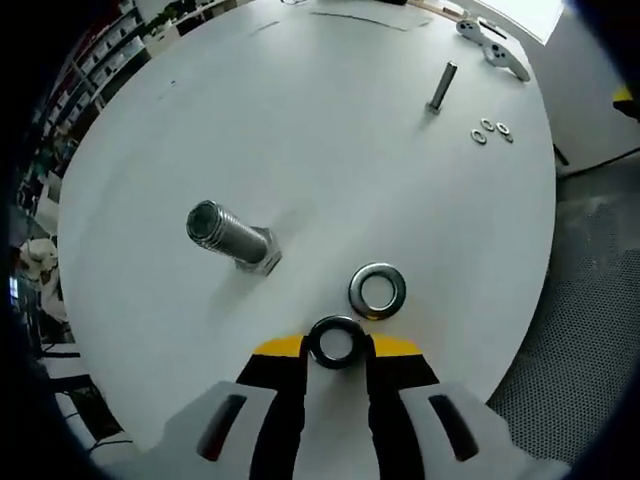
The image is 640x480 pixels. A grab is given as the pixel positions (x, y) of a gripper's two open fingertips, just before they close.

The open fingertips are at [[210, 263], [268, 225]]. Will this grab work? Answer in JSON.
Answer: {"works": true}

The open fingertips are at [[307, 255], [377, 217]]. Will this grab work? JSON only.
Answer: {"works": false, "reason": "misses"}

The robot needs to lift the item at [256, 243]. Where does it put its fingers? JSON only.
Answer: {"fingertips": [[218, 299], [261, 187]]}

